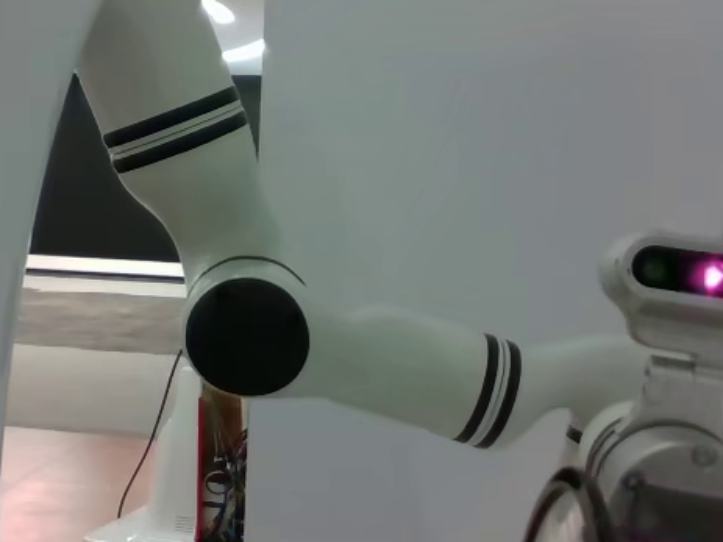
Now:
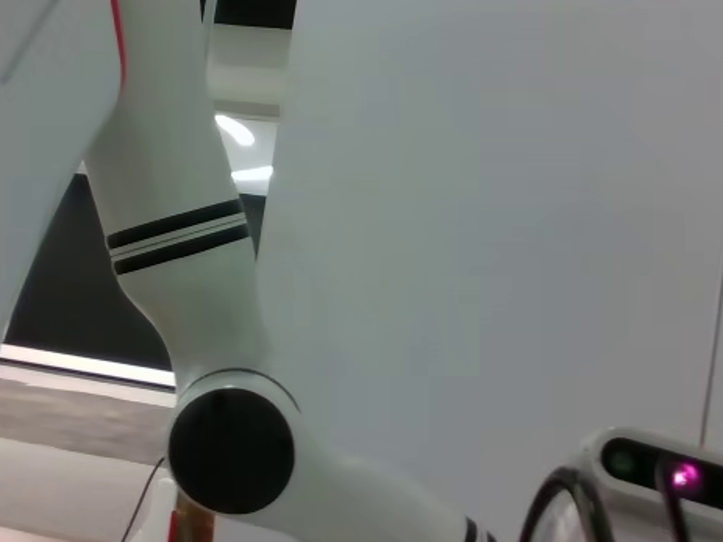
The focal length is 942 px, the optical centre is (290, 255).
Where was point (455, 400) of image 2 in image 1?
[471, 259]
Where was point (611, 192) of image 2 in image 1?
[613, 31]
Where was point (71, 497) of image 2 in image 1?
[98, 393]
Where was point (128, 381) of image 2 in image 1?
[139, 277]
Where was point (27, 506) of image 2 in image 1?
[57, 406]
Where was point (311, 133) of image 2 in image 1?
[299, 4]
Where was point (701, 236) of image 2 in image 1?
[709, 66]
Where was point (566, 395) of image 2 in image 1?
[581, 242]
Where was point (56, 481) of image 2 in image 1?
[83, 380]
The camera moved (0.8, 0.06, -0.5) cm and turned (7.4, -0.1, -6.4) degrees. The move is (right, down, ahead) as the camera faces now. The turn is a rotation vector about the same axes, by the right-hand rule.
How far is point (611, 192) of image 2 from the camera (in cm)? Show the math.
Match in image 1: (613, 31)
Lens distortion: small
Without the rotation = (613, 31) rotated by (-7.4, 0.1, 6.4) degrees = (624, 192)
Parallax in x = 624 − 611 = 13 px
Pixels from centre = 624 − 290 = 334 px
Depth = (focal length × move right − pixels from centre × move ahead) ÷ parallax = (942 × 0.8 − 334 × (-0.5)) ÷ 13 = (753.6 − (-167)) ÷ 13 = 920.6 ÷ 13 = 70.8 cm
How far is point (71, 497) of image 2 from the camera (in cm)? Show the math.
Match in image 1: (98, 393)
Lens distortion: small
Without the rotation = (98, 393) rotated by (-7.4, 0.1, 6.4) degrees = (73, 497)
Parallax in x = 73 − 71 = 2 px, too small to triangulate
Estimated depth ≈ 265.2 cm
